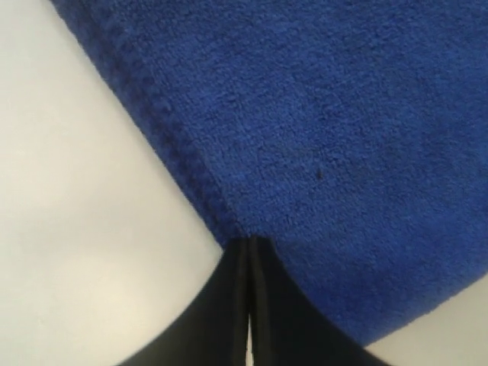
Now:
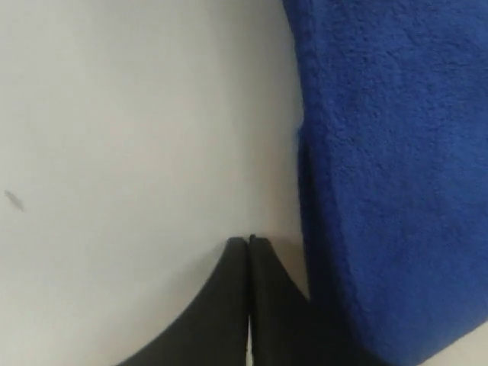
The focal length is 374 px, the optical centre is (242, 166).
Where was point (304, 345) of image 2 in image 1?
on the gripper
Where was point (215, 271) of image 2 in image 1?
on the gripper
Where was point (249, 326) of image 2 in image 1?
on the gripper
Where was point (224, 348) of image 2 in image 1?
on the gripper
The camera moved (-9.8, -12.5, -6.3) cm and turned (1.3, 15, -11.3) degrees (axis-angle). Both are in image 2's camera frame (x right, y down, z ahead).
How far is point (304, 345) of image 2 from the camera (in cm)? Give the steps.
Match in image 1: it moves with the camera, so can't triangulate
Estimated depth: about 6.4 cm
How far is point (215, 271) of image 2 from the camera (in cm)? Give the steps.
Match in image 1: it moves with the camera, so can't triangulate
Estimated depth: about 9.4 cm
